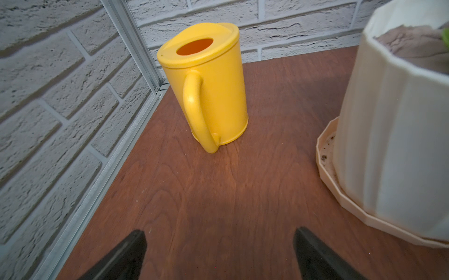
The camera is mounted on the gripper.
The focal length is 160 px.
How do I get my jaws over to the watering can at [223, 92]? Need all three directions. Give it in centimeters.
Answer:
Right: 0.3 centimetres; up: 5.7 centimetres; forward: 12.2 centimetres
